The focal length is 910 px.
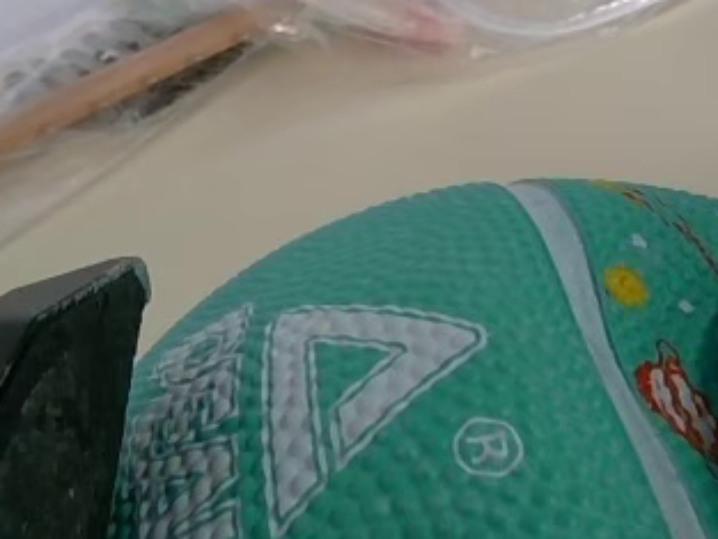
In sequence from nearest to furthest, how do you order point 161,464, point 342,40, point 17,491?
point 17,491
point 161,464
point 342,40

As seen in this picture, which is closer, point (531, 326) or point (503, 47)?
point (531, 326)

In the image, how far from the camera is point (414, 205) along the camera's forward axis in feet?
0.384

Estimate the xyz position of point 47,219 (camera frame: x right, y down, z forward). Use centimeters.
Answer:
(-14.7, -2.4, 42.4)

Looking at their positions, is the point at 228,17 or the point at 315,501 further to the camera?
the point at 228,17

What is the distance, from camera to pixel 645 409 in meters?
0.085

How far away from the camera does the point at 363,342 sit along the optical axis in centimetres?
9.2

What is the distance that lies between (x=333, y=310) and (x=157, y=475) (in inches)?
0.97

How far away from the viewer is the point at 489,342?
89mm

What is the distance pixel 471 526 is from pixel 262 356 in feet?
0.100

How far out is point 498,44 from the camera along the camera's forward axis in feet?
1.685

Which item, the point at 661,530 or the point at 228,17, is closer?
the point at 661,530

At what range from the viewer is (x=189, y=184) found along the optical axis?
43.6cm

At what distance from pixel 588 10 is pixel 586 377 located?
1.600 ft

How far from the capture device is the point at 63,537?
0.078 m

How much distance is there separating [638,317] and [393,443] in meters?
0.031

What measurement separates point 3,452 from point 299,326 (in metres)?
0.038

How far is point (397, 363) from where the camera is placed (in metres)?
0.088

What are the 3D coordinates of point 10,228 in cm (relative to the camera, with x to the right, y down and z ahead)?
(-16.3, -1.9, 42.1)

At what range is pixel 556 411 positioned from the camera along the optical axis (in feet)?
0.270

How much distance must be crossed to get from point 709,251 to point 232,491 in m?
0.060

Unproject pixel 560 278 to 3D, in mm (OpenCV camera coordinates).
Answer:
(22, 1, 97)

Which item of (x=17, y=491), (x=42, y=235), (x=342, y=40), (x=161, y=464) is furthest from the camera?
(x=342, y=40)
